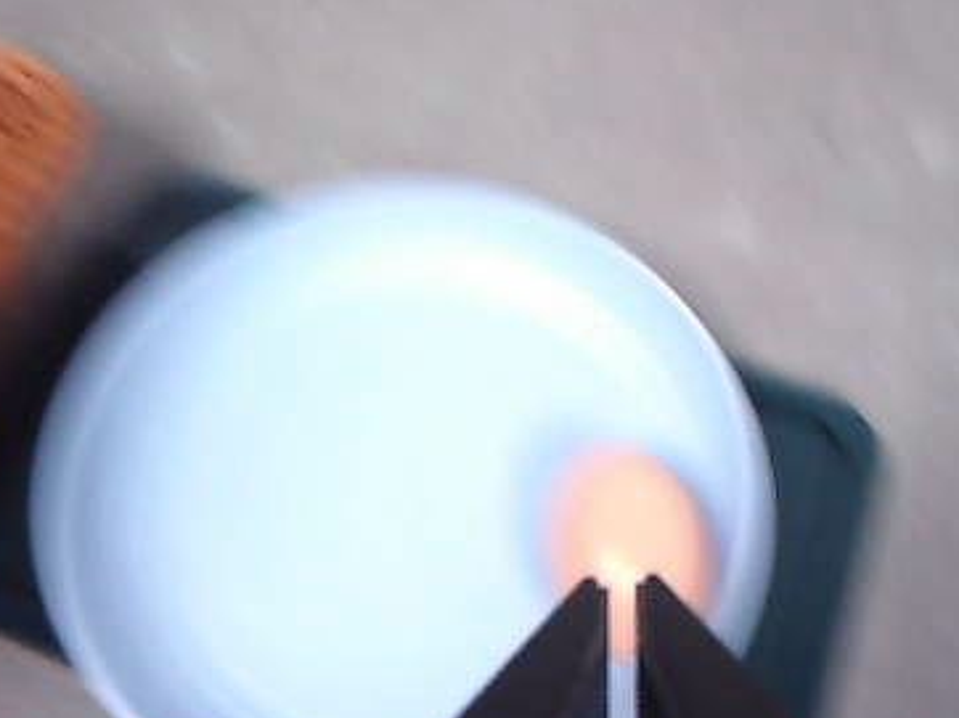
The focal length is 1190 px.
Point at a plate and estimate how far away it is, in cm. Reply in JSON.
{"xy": [313, 433], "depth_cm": 37.4}
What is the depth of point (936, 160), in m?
0.476
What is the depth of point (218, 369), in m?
0.371
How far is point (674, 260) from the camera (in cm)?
43.5
